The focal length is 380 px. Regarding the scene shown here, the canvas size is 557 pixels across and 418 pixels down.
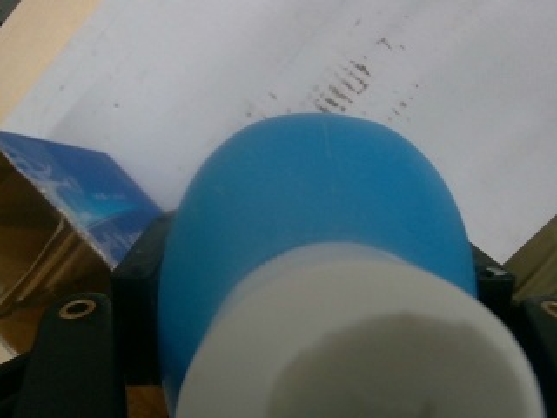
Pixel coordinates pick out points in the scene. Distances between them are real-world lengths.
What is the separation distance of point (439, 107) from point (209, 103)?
0.777 ft

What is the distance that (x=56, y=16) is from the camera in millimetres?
426

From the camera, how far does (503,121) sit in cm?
38.7

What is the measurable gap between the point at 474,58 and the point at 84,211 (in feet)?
1.270

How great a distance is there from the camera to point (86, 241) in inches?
9.55

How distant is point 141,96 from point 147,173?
85 millimetres

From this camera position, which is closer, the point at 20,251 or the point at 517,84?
the point at 20,251

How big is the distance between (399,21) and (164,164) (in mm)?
285

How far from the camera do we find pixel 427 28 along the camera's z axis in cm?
38.7

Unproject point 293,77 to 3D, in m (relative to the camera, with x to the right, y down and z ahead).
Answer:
(0.015, -0.138, 0.397)

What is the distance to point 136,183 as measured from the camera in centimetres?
41.2

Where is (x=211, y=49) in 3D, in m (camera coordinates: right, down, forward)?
(-0.072, -0.171, 0.401)

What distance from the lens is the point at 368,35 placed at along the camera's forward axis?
0.390 metres

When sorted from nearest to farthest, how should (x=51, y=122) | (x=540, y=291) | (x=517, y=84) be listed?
(x=517, y=84)
(x=51, y=122)
(x=540, y=291)

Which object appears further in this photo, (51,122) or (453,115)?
(51,122)

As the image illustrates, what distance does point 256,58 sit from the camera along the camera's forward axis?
398 mm

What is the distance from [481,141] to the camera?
15.32 inches
